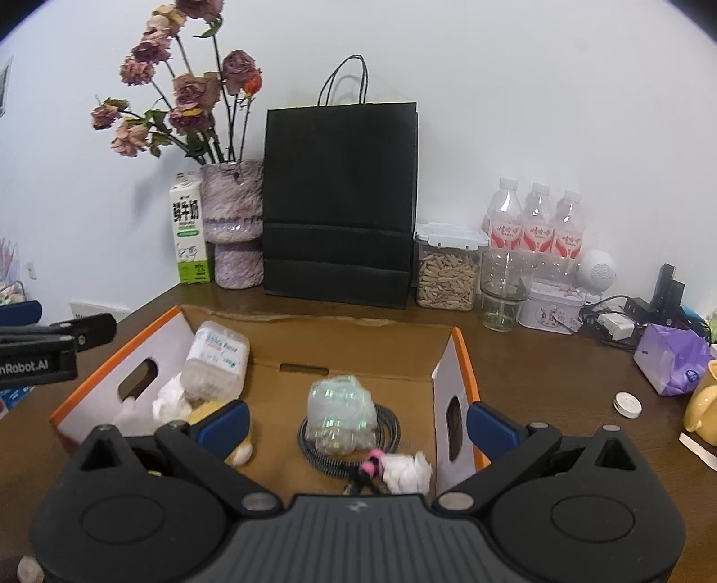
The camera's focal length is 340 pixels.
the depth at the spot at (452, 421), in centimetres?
26.5
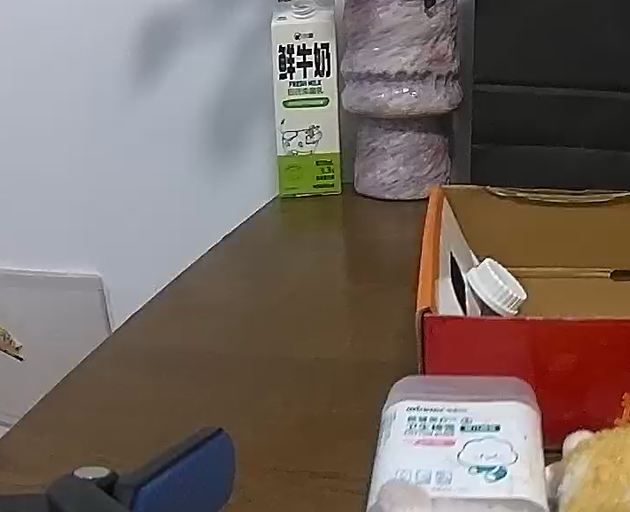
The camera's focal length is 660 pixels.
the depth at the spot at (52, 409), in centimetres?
37.0
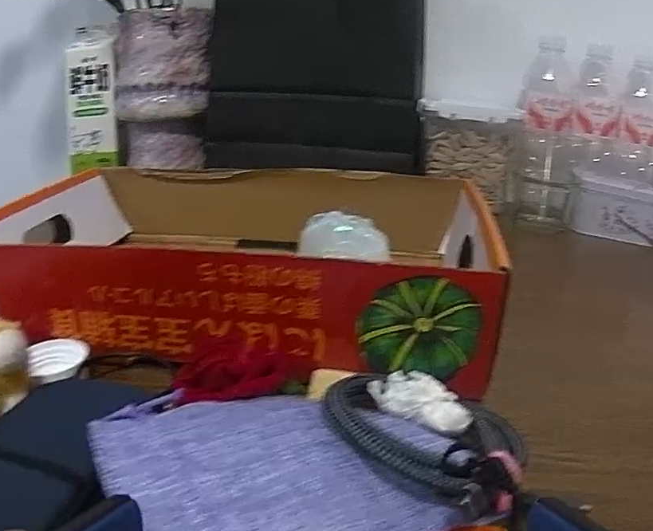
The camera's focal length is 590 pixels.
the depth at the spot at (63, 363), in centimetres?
29.4
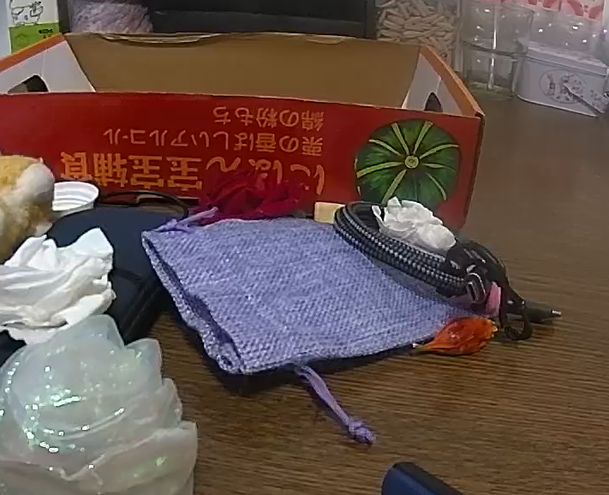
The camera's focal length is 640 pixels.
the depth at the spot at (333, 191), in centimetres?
37.0
